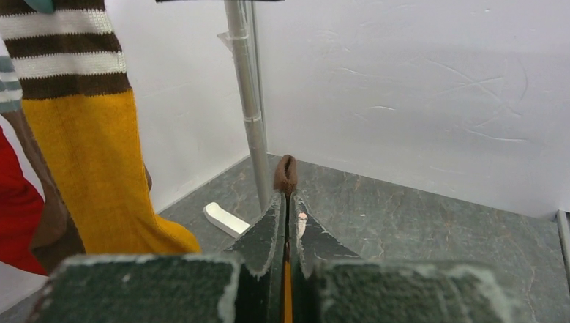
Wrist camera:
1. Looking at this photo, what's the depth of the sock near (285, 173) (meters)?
0.163m.
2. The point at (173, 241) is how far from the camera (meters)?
0.214m.
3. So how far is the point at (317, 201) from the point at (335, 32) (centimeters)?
38.1cm.
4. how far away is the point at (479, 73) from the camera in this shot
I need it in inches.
23.0in.
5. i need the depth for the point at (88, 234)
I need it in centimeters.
21.9cm.
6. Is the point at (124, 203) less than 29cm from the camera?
Yes.
